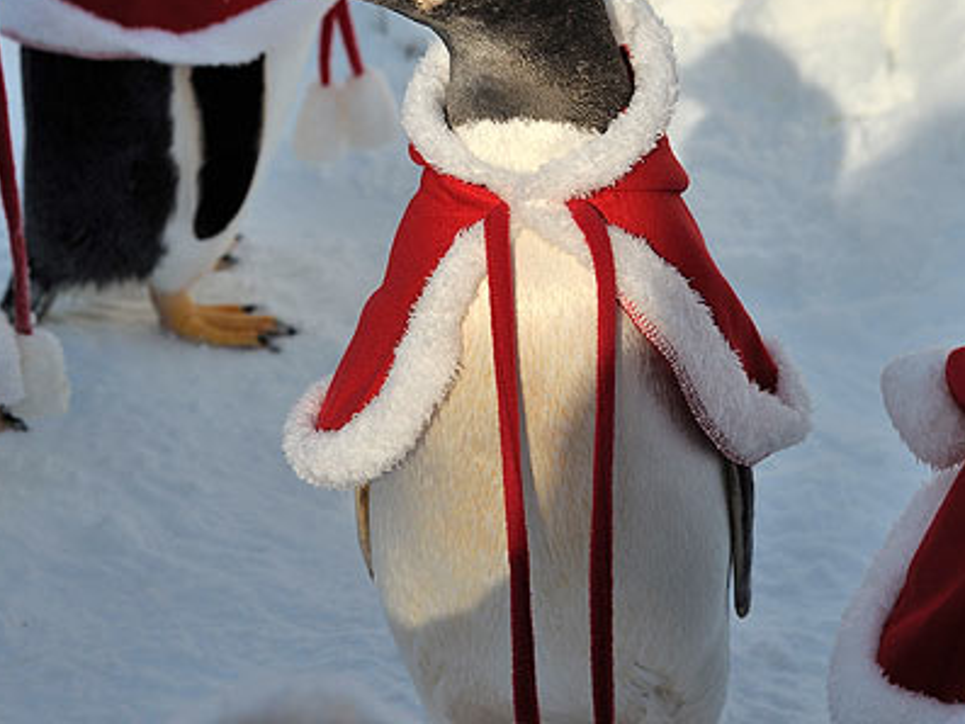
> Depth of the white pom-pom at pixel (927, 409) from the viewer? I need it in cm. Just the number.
122.4
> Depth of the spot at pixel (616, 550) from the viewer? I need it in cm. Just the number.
124.9
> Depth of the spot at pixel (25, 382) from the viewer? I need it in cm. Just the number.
159.5
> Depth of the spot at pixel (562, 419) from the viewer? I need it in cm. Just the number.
122.6
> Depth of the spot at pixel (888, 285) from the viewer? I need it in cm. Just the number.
191.2
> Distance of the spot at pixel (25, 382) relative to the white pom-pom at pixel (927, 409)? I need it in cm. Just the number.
59.7
